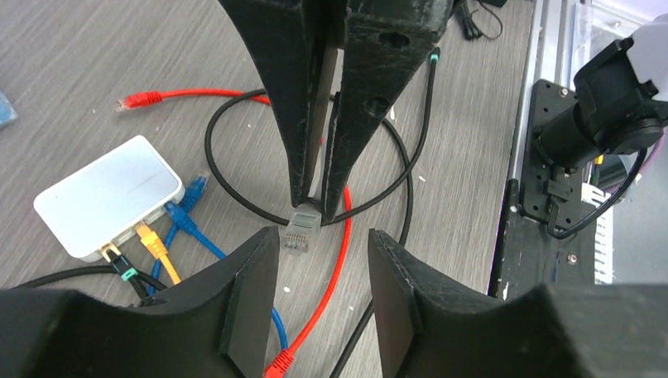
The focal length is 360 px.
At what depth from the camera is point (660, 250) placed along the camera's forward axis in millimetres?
417

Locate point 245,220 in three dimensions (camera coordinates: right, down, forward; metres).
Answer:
(-0.085, 0.030, 0.341)

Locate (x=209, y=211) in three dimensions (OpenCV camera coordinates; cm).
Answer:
(-11.9, 2.1, 33.7)

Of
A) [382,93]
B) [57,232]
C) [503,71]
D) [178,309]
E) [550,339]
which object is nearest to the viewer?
[550,339]

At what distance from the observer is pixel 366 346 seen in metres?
0.321

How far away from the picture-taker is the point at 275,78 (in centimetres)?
11.5

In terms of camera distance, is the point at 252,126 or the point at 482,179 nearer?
the point at 252,126

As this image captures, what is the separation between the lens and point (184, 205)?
1.069 feet

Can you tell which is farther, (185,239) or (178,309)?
(185,239)

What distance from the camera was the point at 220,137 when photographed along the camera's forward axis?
0.367 metres

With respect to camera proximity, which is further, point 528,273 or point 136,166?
point 528,273

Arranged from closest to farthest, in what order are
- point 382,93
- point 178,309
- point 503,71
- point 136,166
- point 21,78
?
point 178,309
point 382,93
point 136,166
point 21,78
point 503,71

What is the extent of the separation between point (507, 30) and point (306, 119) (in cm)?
50.2

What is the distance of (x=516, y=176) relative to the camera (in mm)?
418

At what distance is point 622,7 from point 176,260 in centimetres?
72.4

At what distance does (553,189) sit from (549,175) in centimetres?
2.2

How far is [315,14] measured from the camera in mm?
97

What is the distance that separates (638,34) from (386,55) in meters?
0.337

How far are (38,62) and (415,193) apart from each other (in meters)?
0.414

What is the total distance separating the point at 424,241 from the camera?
1.209 ft

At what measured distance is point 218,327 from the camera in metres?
0.066

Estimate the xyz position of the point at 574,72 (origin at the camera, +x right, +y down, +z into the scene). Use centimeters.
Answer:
(33.3, -16.2, 49.8)

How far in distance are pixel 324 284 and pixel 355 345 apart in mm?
62
